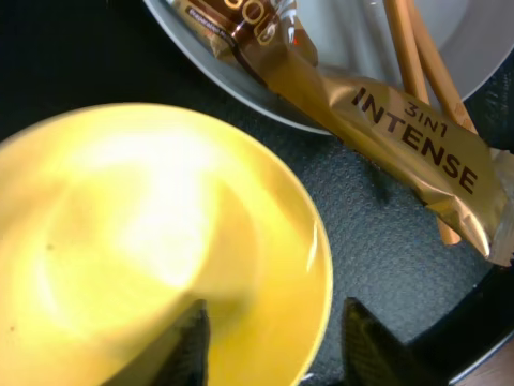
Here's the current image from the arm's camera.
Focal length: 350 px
Relative to the gripper, the pale round plate @ (363, 32) is on the right.
The end effector points straight at the brown-and-gold foil wrapper @ (406, 145) after shifting 44 mm to the right and 35 mm up.
The lateral and vertical move bringing the gripper in line with the round black tray @ (20, 64) is 96 mm to the left and 59 mm up.
From the lens, the round black tray @ (20, 64) is about 130 mm away.
The axial distance from the jaws to the brown-and-gold foil wrapper @ (406, 145) is 42 mm.
